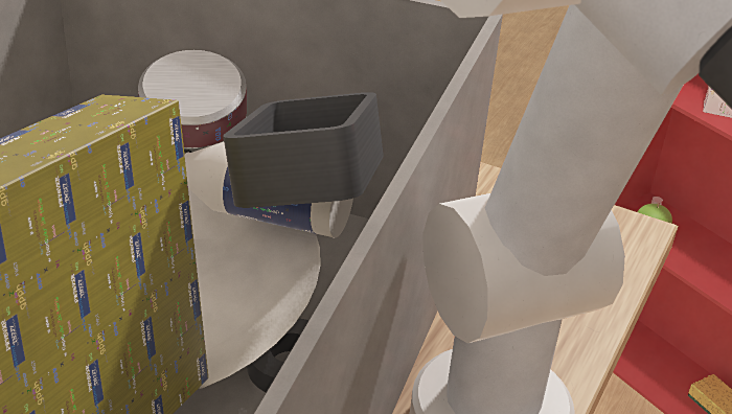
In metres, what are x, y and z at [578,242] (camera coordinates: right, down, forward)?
(0.120, 0.020, 0.575)

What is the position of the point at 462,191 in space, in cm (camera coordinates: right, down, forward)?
(7.6, -1.2, 80.8)

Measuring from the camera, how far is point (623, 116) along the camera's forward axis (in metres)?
0.492

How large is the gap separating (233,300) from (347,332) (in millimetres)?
258

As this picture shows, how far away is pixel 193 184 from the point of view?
794 mm

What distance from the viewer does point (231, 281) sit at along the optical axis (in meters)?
0.795

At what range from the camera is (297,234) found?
0.802 m

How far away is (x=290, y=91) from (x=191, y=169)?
131 millimetres

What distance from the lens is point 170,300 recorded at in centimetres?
64.5

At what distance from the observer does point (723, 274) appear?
1778 millimetres

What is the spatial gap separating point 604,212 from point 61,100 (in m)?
0.573

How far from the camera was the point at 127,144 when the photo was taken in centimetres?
58.4

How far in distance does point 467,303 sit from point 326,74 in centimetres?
31.3

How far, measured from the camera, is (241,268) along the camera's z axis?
805 mm

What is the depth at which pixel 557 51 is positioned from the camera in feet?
1.637

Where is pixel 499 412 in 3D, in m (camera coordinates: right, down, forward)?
(0.088, 0.136, 0.672)

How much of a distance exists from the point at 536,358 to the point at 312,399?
0.666ft
